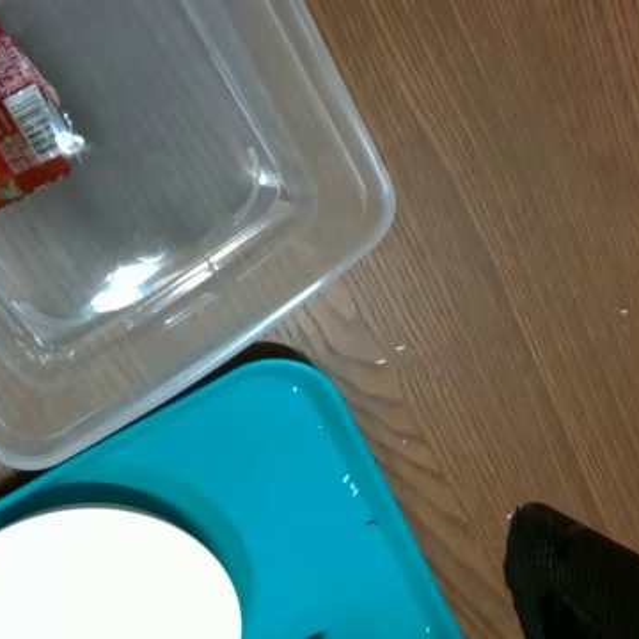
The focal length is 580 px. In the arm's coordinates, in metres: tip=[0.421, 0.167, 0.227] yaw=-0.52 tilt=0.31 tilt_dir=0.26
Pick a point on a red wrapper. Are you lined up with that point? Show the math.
Red wrapper: pixel (9, 149)
Spot straight below the gripper: (140, 282)
Offset right in the picture ≈ -0.060 m
Offset up in the picture ≈ 0.068 m
Picture right, in the arm's axes = (cos(yaw), sin(yaw)) = (cos(-0.52), sin(-0.52)) = (0.868, -0.497)
Picture up, in the arm's axes = (-sin(yaw), cos(yaw)) = (0.497, 0.868)
Move = offset right * picture right + offset up * picture up = -0.060 * (0.868, -0.497) + 0.068 * (0.497, 0.868) = (-0.018, 0.089) m
New position = tip + move = (0.421, 0.167) + (-0.018, 0.089) = (0.403, 0.256) m
Distance to move = sqrt((-0.018)^2 + 0.089^2) = 0.091 m
Lined up (within 0.02 m)? 0.091 >= 0.02, so no
